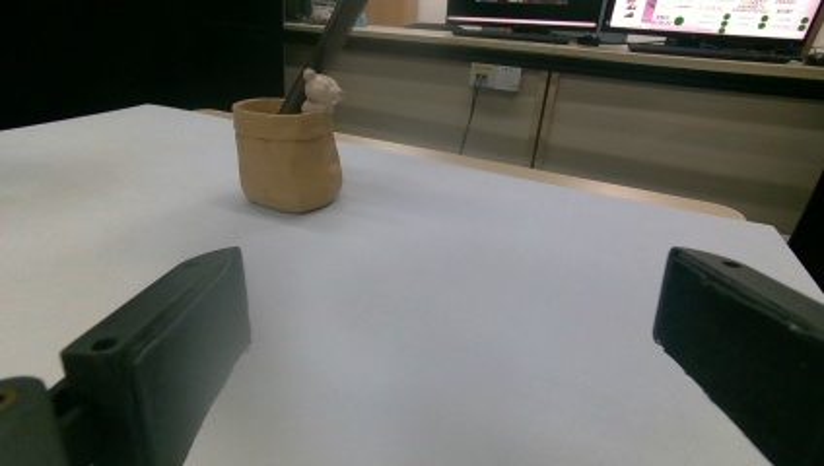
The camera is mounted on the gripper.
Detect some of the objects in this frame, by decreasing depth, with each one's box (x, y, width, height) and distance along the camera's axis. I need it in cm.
white power outlet: [468, 62, 53, 29], 139.8 cm
small beige figurine: [301, 68, 43, 45], 32.3 cm
brown fabric pot: [233, 99, 109, 115], 32.1 cm

